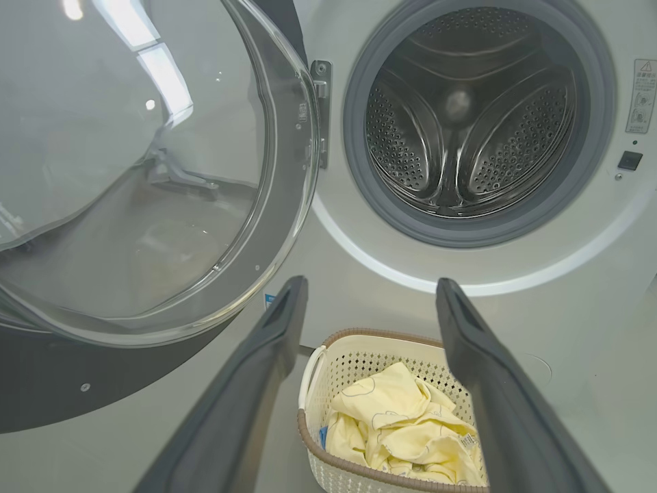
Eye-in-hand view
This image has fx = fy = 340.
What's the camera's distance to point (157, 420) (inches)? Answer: About 21.9 in.
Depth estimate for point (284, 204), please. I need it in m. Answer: It's about 0.351 m away.
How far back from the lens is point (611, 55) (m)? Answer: Around 0.309 m.
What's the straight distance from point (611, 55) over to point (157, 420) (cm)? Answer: They're about 77.8 cm apart.
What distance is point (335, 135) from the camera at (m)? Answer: Depth: 0.447 m.
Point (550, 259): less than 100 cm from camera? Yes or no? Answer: Yes
